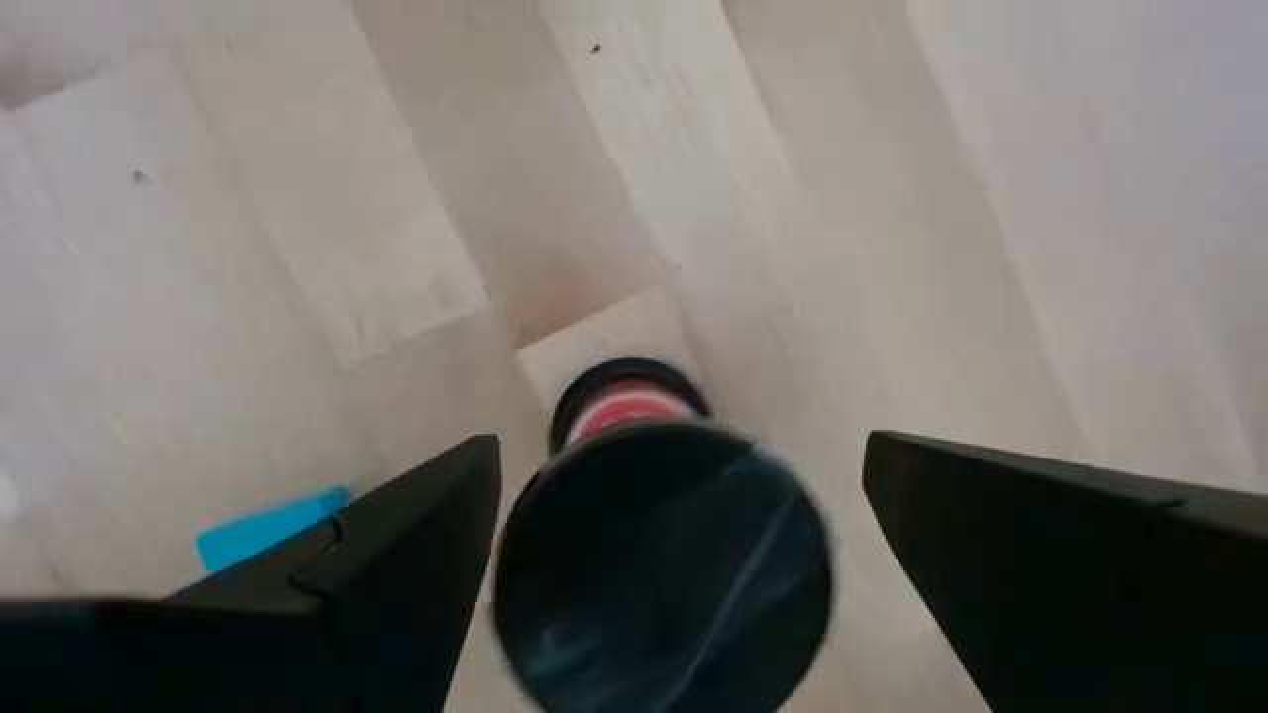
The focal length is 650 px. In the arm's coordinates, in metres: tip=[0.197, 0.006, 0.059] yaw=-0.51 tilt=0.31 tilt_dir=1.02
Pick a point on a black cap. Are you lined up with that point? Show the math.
Black cap: pixel (664, 565)
Where the gripper would land: (694, 463)
Gap right in the picture ≈ -0.006 m
Gap up in the picture ≈ -0.007 m
Picture right, in the arm's axes = (cos(yaw), sin(yaw)) = (cos(-0.51), sin(-0.51)) = (0.873, -0.488)
Picture up, in the arm's axes = (-sin(yaw), cos(yaw)) = (0.488, 0.873)
Move = gap right · picture right + gap up · picture up = -0.006 · (0.873, -0.488) + (-0.007) · (0.488, 0.873) = (-0.009, -0.003) m
New position = tip + move = (0.197, 0.006) + (-0.009, -0.003) = (0.188, 0.003) m
Distance to move = √((-0.009)² + (-0.003)²) = 0.009 m
Lined up (within 0.02 m)? 0.009 < 0.02, so yes
